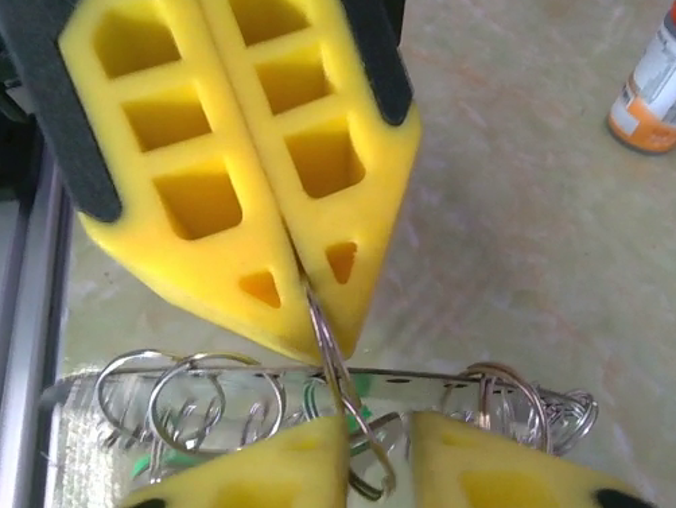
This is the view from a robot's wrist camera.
- Suppose a robot drags the metal strip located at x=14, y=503 a little to the right. Relative to the image, is that toward the centre or away from the centre?
= toward the centre
- Which side should I shove the metal strip from, right or left, so it slides out of the frame across the closer side edge?
= right
